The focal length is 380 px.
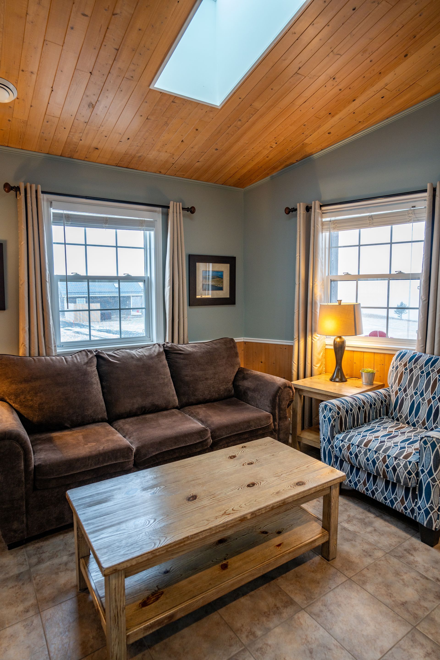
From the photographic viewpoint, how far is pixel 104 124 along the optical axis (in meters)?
2.80

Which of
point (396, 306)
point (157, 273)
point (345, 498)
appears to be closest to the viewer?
point (345, 498)

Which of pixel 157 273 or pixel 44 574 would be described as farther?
pixel 157 273

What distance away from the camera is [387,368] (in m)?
3.15

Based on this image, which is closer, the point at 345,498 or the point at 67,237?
the point at 345,498

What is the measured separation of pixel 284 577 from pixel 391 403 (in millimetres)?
1506

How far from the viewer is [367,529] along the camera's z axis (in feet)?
7.26

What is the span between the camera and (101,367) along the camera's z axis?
117 inches

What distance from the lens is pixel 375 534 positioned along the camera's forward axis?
2.17 metres

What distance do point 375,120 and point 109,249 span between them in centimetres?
247

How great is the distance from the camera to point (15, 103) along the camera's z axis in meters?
2.46

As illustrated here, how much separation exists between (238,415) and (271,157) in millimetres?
2401

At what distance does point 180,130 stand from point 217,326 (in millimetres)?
1944

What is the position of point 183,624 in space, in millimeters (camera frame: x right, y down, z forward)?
(-153, 1238, 1587)

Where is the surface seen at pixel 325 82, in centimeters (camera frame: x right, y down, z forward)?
(72, -167, 255)

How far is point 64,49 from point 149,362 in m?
2.12

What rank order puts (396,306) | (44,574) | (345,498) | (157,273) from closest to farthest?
(44,574) → (345,498) → (396,306) → (157,273)

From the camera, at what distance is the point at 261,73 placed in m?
2.46

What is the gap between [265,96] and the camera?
2.69 m

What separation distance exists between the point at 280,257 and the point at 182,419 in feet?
6.53

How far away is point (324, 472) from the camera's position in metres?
1.92

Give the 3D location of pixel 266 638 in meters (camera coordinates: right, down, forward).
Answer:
(0.19, 1.24, 1.52)
